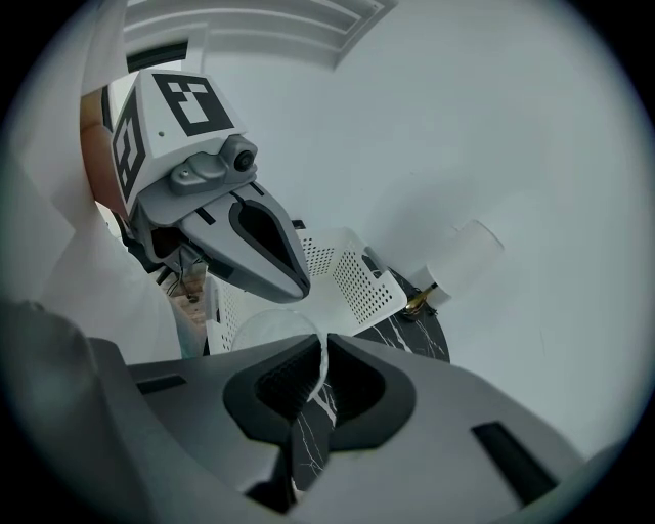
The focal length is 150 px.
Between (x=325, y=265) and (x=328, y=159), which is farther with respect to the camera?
(x=328, y=159)

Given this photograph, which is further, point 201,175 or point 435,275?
point 435,275

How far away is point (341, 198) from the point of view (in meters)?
0.976

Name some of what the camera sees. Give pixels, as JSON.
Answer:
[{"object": "cup", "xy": [260, 331]}]

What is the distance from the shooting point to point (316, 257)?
45.3cm

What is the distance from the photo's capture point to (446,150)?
39.7cm

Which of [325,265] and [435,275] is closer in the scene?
[435,275]

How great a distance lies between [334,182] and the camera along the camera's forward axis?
3.332 ft

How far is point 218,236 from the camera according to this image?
8.8cm

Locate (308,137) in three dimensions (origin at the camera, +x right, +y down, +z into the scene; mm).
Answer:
(-171, -1025, 1093)

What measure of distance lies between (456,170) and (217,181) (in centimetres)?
64.2

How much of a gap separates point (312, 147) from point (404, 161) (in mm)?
972

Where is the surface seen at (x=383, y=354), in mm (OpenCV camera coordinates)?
(29, 50, 72)

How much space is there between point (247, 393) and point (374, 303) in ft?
1.204

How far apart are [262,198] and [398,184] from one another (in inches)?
25.97

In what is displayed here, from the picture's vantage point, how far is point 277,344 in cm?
8.7

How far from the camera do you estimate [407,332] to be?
18.79 inches

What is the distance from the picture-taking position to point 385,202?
2.254ft
